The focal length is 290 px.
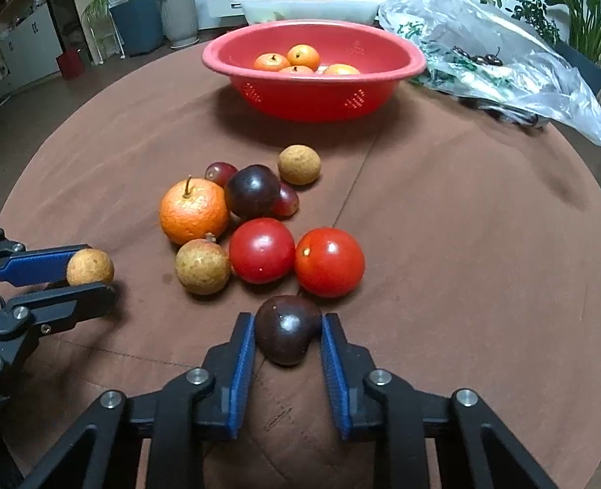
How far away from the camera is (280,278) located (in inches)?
5.73

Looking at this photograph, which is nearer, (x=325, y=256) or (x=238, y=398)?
(x=238, y=398)

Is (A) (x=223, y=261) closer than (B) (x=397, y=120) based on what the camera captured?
Yes

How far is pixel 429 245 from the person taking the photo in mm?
157

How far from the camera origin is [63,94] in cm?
164.1

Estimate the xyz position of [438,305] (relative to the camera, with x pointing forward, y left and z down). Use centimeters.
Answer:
(13.6, -7.1, 3.1)

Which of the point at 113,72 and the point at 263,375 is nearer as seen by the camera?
the point at 263,375

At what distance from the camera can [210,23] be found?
1.786 meters

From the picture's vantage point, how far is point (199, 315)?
0.440 ft

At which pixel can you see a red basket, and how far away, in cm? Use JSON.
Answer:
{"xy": [315, 100], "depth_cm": 18.8}

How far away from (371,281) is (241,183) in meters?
0.081

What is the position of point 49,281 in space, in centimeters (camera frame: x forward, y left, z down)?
(11.6, 13.6, 2.0)

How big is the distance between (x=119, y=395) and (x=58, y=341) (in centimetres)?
10.3

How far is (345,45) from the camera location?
27.3 cm

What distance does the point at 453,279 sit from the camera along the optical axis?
14.4 centimetres

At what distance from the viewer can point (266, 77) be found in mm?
162

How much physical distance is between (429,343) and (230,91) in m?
0.286

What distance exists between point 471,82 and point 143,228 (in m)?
0.306

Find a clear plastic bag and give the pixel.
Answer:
(501, 60)
